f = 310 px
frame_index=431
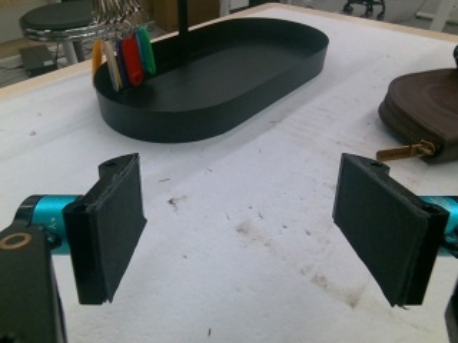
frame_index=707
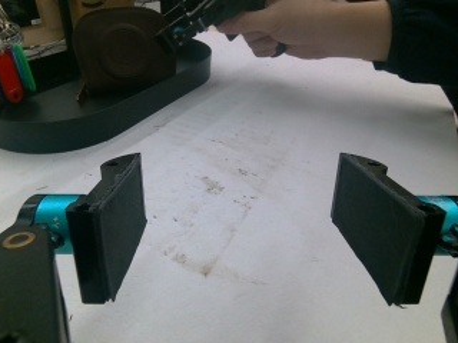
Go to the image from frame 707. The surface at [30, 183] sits 8.6 inches from the camera.
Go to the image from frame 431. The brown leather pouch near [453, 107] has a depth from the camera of 10.2 inches.
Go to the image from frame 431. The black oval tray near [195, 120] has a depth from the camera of 9.6 inches.
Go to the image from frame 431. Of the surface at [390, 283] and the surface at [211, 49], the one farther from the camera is the surface at [211, 49].
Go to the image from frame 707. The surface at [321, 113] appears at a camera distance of 14.0 inches.
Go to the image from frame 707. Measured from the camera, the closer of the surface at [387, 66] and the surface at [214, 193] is the surface at [214, 193].
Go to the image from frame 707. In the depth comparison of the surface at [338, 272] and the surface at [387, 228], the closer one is the surface at [387, 228].
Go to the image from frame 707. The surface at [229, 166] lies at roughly 10.2 inches from the camera.
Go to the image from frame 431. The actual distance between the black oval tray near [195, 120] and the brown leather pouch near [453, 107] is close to 8.2 inches.
